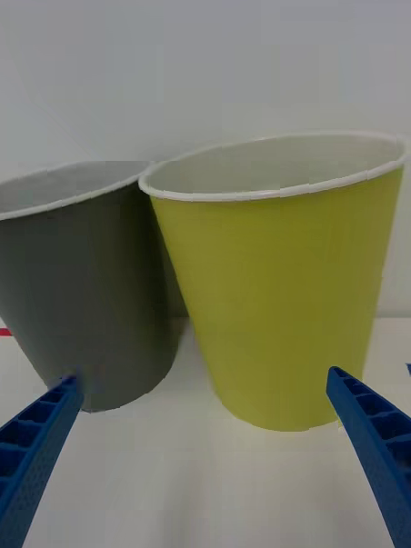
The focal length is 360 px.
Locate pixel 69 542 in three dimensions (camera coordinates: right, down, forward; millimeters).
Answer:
(-103, 203, 263)

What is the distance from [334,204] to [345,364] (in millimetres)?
154

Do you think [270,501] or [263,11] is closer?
[270,501]

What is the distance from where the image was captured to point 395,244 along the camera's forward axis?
0.395 m

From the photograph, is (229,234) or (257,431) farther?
(257,431)

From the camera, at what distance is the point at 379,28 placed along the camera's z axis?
30.0 centimetres

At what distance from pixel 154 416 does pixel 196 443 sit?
2.25 inches

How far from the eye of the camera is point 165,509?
0.274 metres

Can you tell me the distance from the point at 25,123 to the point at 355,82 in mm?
364

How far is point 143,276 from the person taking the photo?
342 mm

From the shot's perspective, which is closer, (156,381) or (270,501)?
(270,501)

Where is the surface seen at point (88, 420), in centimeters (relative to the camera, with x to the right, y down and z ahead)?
(-12.2, 15.3, 36.7)

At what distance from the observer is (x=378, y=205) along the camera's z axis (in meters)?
0.219

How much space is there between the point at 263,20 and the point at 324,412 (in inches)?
14.02

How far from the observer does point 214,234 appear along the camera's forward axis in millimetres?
224

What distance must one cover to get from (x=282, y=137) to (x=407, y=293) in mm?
242

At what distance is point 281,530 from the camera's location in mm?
249

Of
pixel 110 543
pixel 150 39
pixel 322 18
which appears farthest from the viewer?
pixel 150 39

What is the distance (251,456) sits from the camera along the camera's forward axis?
0.999 feet

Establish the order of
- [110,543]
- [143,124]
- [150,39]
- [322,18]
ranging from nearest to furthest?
[110,543]
[322,18]
[150,39]
[143,124]

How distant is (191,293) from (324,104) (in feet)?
0.736

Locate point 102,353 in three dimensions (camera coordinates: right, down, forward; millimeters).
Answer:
(-98, 76, 339)

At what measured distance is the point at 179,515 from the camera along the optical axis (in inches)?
10.58
